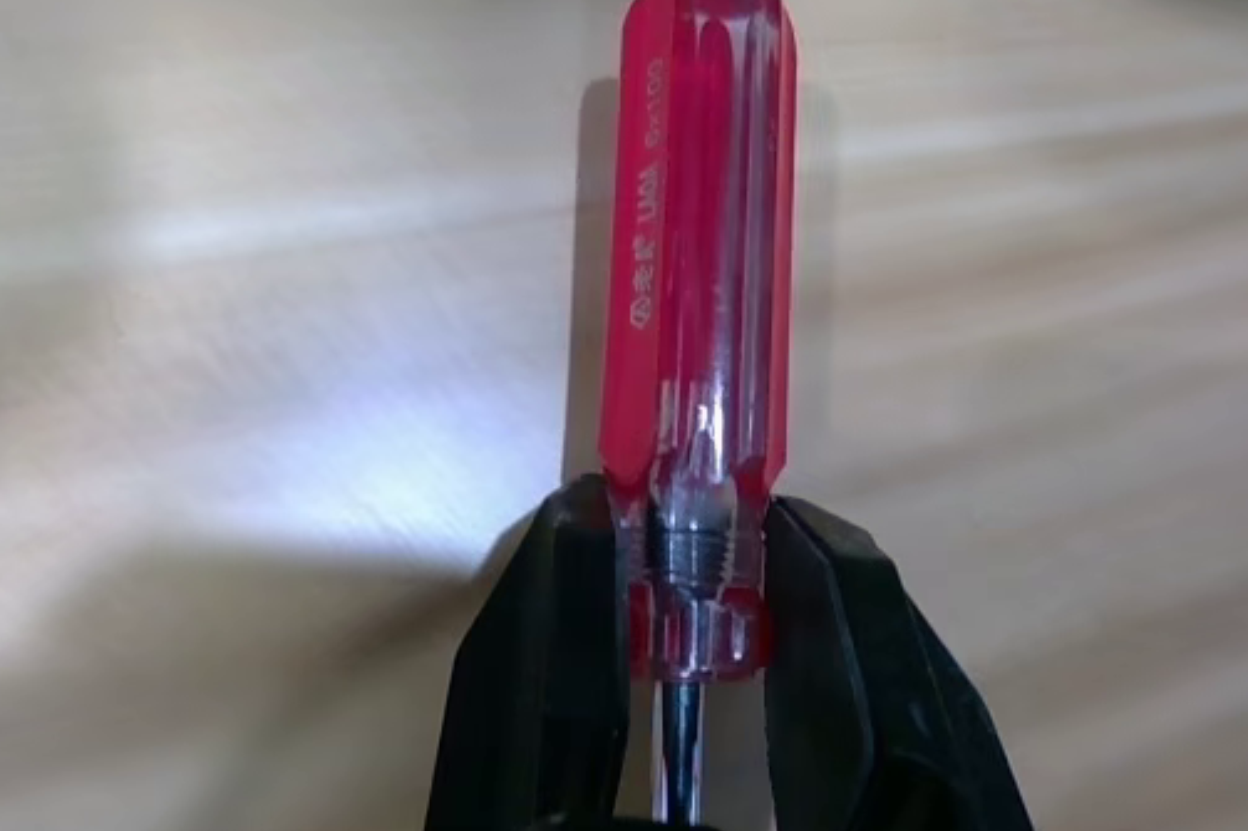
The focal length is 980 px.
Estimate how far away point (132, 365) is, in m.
0.117
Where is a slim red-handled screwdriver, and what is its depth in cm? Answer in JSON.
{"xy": [698, 293], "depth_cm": 10.8}
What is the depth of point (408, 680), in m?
0.116
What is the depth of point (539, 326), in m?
0.128
